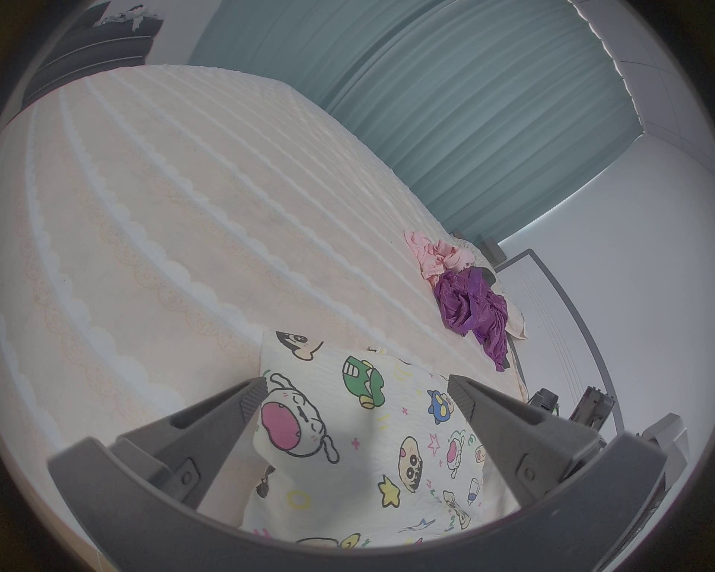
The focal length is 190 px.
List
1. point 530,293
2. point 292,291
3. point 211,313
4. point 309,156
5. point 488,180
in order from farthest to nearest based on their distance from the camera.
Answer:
point 488,180
point 530,293
point 309,156
point 292,291
point 211,313

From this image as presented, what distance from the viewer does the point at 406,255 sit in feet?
1.458

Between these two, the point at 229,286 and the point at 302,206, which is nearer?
the point at 229,286

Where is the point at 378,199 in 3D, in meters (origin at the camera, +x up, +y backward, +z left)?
(0.249, -0.524, -0.064)

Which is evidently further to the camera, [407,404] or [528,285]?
[528,285]

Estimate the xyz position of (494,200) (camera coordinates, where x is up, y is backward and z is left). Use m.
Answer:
(0.701, -1.292, -1.129)

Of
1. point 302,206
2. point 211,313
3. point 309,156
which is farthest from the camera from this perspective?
point 309,156

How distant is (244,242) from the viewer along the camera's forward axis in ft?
0.576

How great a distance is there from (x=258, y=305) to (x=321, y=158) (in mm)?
416

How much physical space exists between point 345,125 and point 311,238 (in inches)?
55.42

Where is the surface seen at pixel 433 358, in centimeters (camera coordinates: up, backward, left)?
(-12.2, -30.1, -13.0)

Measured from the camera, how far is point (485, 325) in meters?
0.522

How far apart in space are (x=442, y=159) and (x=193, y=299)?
1.598m

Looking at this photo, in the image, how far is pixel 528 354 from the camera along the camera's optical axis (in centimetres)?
81.8

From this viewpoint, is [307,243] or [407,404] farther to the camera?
[307,243]

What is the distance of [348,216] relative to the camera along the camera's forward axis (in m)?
0.349

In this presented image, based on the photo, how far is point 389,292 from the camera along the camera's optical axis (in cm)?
30.9

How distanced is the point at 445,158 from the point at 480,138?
30.1 cm

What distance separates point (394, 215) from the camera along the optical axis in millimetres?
547

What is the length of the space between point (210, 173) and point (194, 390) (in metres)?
0.236

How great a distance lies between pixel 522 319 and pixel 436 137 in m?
1.325

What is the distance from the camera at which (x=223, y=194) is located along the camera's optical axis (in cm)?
18.2

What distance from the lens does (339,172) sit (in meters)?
0.440
